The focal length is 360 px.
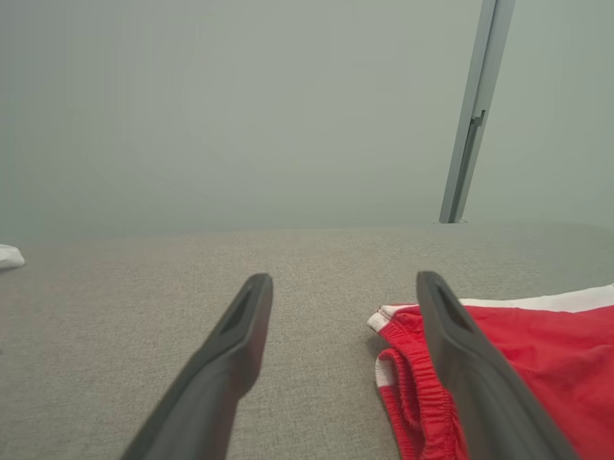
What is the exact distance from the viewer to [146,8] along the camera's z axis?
0.62 meters

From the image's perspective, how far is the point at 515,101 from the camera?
0.77 metres

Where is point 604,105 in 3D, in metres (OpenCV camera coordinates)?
(0.697, -0.298, 0.785)

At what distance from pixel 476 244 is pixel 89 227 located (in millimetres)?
709

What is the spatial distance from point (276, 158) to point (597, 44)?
73.4 cm

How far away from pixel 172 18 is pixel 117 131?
213mm

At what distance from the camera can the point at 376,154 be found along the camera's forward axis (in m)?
0.77

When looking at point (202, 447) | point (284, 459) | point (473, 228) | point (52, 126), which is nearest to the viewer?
point (202, 447)

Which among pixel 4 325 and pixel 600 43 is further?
pixel 600 43

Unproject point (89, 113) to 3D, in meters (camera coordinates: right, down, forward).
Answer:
(-0.368, -0.198, 0.669)

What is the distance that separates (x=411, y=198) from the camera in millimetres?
825

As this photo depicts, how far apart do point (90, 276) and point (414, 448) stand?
0.34 m

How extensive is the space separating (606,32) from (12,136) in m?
1.17

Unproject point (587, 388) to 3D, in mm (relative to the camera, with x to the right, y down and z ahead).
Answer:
(193, 110, 219)

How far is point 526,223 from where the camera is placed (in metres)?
0.54

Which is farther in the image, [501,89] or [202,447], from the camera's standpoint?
[501,89]

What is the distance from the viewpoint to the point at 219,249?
0.43 meters

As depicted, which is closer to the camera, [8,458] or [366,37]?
[8,458]

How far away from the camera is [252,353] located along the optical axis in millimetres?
81

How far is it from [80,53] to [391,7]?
1.736ft

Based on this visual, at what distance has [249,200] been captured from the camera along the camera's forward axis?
30.46 inches

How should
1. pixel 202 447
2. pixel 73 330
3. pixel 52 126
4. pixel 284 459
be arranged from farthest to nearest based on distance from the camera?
1. pixel 52 126
2. pixel 73 330
3. pixel 284 459
4. pixel 202 447

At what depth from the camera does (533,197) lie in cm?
87.2
